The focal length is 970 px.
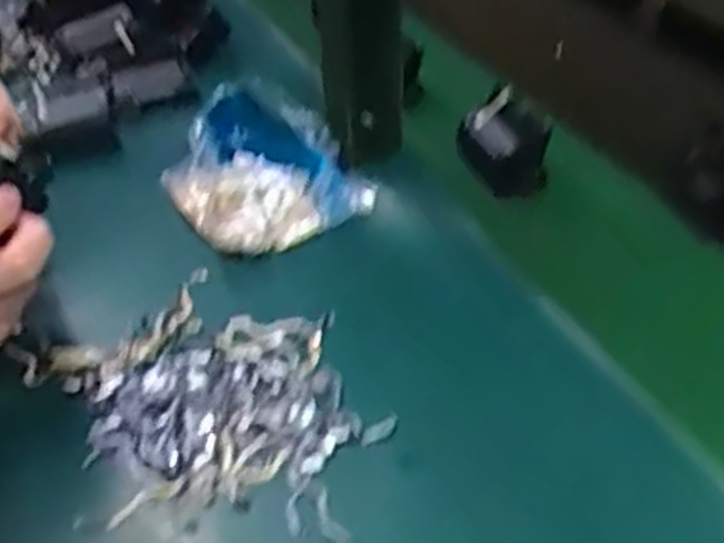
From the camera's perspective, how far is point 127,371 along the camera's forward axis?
20.23 inches

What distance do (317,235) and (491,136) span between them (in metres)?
0.137

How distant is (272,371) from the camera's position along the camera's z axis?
507mm

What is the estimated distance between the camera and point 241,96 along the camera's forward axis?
0.652 meters

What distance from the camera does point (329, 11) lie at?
1.927 feet

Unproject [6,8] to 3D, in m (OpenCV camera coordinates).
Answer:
(-0.392, -0.290, 1.076)

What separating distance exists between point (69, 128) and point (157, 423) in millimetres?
326

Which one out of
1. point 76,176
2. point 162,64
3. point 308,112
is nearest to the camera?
point 308,112

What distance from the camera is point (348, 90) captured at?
626mm

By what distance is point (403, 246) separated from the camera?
0.657 m

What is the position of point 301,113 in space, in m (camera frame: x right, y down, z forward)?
(-0.038, -0.097, 0.598)

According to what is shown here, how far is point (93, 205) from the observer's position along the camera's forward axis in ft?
2.354

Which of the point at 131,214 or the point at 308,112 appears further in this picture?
the point at 131,214

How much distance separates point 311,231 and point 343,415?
16.7 centimetres

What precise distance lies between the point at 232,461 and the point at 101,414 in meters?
0.081

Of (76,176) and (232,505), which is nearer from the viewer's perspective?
(232,505)

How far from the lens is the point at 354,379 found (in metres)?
0.506

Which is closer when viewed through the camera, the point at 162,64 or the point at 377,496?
the point at 377,496

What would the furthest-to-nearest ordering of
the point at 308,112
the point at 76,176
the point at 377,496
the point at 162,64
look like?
1. the point at 162,64
2. the point at 76,176
3. the point at 308,112
4. the point at 377,496

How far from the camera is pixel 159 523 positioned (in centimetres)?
43.9

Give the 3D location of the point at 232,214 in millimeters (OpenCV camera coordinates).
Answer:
(-84, -37, 631)

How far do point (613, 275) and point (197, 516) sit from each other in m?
0.462

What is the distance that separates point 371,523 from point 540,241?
0.337m
